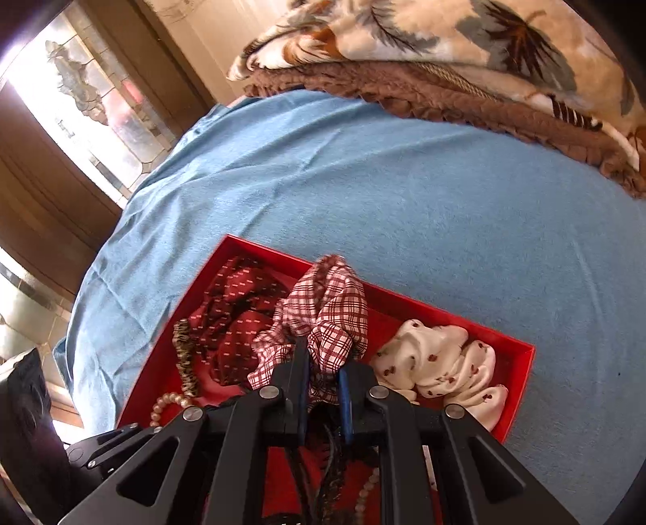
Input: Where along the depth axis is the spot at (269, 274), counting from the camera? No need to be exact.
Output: 0.19 m
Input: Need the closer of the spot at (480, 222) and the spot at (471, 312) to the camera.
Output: The spot at (471, 312)
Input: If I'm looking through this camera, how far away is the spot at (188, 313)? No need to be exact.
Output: 0.18 m
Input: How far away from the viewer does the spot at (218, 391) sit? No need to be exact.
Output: 0.16 m
